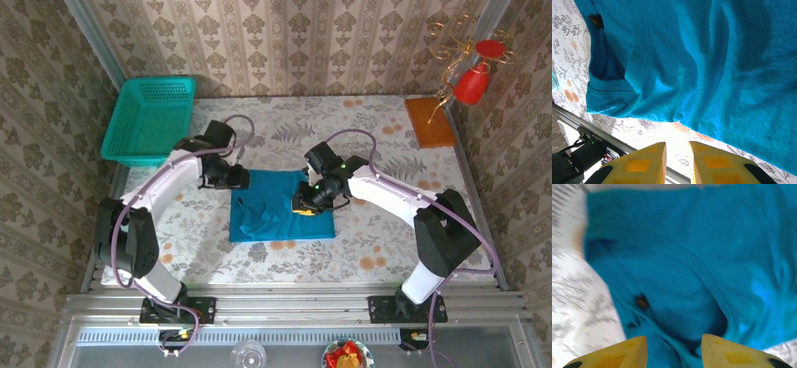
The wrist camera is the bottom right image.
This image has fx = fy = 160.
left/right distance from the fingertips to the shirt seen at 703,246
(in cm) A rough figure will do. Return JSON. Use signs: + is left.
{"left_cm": -3}
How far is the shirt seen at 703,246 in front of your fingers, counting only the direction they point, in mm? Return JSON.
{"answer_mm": 116}
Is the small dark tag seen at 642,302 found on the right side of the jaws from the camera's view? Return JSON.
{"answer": false}
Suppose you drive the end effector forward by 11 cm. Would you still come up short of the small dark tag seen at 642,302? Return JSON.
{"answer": false}
